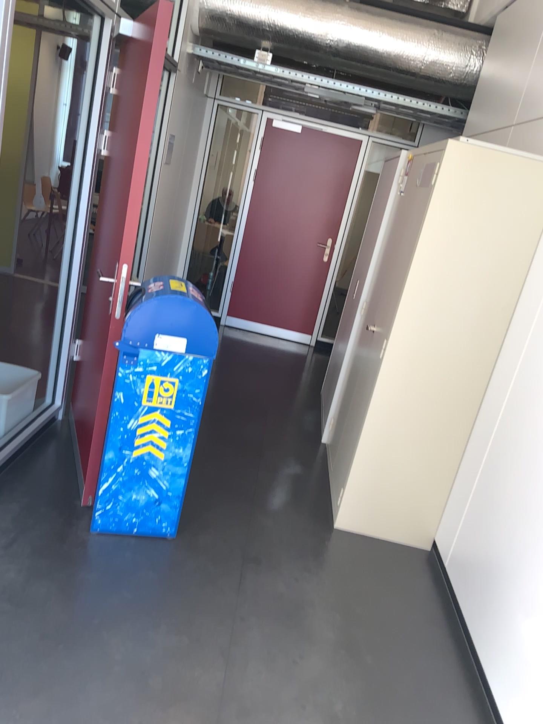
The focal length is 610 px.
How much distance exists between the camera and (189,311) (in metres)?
2.37

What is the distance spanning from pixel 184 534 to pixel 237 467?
2.55ft

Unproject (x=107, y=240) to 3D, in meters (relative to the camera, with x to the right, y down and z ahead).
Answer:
(-0.72, -0.52, 2.65)

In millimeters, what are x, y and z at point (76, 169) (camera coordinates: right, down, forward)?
(-992, -961, 3057)

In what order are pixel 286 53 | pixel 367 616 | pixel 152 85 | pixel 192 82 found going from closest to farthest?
pixel 152 85
pixel 367 616
pixel 286 53
pixel 192 82

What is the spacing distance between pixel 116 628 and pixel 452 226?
2.08 metres

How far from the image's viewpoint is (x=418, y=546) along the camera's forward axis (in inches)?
120

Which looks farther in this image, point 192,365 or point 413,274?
point 413,274

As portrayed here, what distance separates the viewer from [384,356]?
2.83 metres

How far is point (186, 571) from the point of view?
247cm

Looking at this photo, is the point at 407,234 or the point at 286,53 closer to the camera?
the point at 407,234

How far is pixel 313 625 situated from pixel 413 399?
1.11 m

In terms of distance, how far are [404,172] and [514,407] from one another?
141 centimetres

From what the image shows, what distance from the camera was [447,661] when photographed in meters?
2.31

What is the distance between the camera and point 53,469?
296 cm

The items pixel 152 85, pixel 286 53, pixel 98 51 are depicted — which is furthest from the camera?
pixel 286 53

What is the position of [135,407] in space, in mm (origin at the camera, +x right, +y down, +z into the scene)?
(-552, 191, 2436)

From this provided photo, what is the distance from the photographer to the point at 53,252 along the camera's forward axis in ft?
10.4

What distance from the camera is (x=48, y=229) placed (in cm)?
310

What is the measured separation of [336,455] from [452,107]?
109 inches

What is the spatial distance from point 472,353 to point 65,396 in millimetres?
2205

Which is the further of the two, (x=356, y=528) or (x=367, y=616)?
(x=356, y=528)

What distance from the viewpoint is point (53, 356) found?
333cm
